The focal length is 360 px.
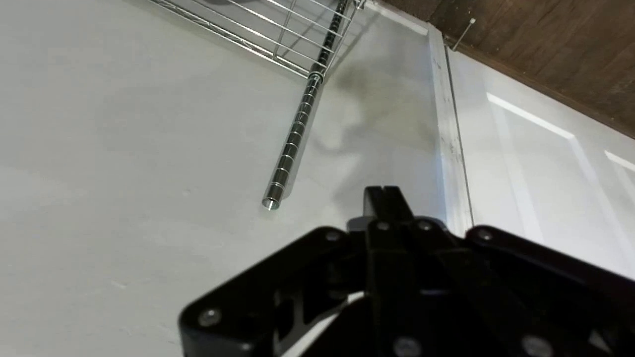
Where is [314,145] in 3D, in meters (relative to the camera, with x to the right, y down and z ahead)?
(-0.009, -0.059, 0.613)

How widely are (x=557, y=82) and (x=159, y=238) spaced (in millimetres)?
1504

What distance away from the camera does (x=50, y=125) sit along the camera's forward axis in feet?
1.457

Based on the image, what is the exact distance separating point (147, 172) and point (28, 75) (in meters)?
0.218

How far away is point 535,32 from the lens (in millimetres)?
1274

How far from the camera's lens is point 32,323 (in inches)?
12.32

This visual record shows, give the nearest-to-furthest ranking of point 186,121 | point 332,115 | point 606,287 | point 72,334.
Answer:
point 606,287
point 72,334
point 186,121
point 332,115

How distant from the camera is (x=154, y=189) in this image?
436 mm

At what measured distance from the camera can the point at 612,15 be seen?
3.894 ft

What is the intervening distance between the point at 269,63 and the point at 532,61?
1.111 meters

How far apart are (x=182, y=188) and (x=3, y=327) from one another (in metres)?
0.207

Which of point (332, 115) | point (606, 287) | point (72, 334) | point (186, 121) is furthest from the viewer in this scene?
point (332, 115)

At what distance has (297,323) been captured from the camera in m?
0.114

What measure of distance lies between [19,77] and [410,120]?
0.684 m

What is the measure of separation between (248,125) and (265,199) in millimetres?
147

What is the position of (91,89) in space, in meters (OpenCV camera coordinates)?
(-0.314, -0.125, 0.501)

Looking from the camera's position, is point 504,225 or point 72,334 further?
point 504,225

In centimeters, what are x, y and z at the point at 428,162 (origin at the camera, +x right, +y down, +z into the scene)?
(22.1, -3.6, 73.7)

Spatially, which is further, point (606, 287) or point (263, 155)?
point (263, 155)

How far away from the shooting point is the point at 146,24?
641 mm

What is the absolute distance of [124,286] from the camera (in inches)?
14.02

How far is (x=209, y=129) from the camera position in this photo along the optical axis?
53.2 centimetres

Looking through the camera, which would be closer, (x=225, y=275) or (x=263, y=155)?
(x=225, y=275)
